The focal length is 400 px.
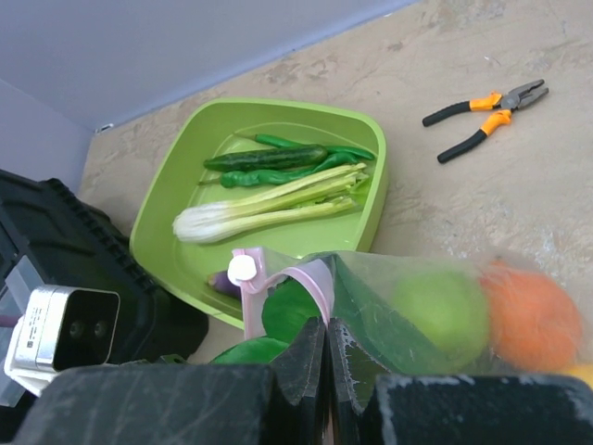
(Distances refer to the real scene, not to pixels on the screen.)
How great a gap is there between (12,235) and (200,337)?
0.855 ft

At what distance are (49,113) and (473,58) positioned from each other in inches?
33.26

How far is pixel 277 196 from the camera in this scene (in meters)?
0.553

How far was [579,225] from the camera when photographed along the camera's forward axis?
372mm

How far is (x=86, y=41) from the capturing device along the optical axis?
2.369 feet

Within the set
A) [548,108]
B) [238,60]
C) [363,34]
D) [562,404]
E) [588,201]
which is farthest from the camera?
[238,60]

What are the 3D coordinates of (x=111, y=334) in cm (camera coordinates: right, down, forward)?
(-11.0, 6.7, 24.9)

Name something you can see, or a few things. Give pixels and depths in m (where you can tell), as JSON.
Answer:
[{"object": "white-stemmed bok choy", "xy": [258, 209], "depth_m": 0.563}, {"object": "pink zipper", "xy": [313, 273]}]

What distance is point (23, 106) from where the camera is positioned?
85.0 centimetres

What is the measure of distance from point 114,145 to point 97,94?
10.3cm

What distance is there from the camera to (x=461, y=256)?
0.423 m

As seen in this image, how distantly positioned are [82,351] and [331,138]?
396 millimetres

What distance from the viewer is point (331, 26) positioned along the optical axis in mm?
651

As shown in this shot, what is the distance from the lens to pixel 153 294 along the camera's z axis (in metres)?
0.493

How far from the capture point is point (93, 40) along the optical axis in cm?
71.8

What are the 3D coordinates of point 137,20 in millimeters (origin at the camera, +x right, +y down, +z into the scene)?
(-256, -327, 677)

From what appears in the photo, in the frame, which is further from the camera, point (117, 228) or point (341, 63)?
point (117, 228)

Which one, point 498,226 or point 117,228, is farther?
point 117,228
